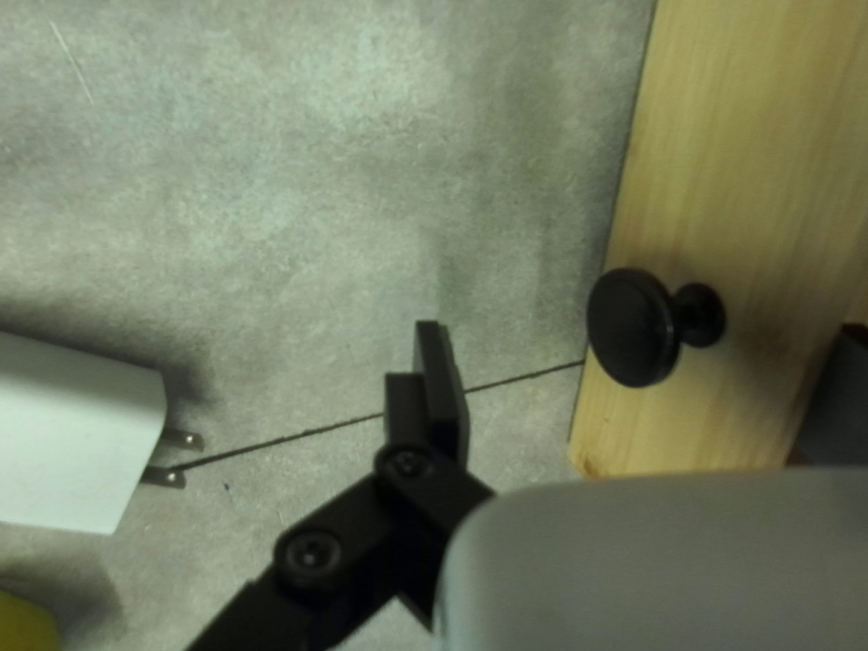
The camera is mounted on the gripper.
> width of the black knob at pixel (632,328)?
3.2 cm
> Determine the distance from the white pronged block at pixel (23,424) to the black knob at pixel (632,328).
15.0 cm
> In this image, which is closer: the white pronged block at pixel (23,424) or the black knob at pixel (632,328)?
The white pronged block
